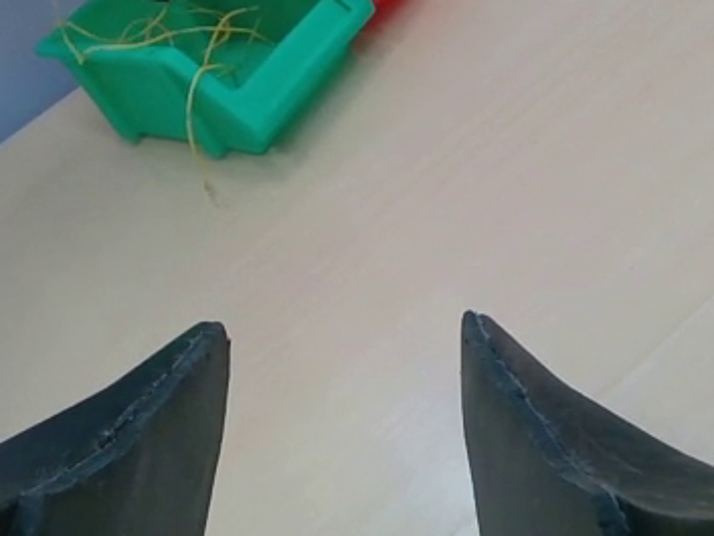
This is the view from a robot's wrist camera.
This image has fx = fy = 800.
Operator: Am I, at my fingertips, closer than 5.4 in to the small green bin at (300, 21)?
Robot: No
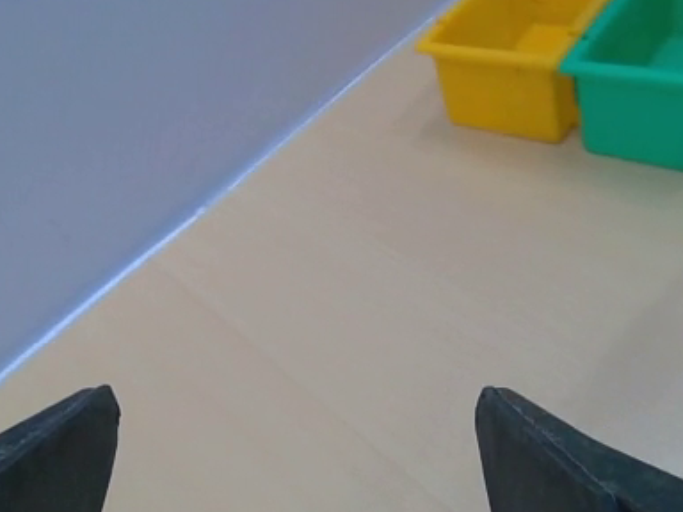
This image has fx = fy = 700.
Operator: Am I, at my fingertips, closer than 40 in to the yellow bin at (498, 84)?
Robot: Yes
